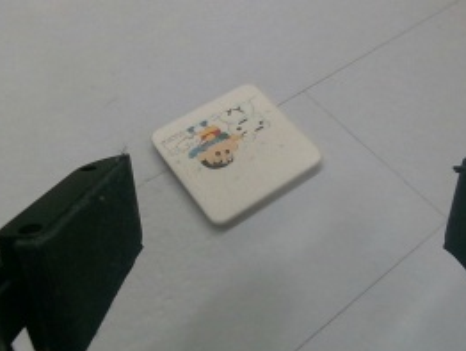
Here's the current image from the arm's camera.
Grasp planning: width of the card at (237, 152), in mm? Tell me briefly. Answer: I'd put it at 55 millimeters.
What depth would a depth sensor at the camera report for the card at (237, 152), in mm? Tell me briefly. Answer: I'd say 167 millimeters.
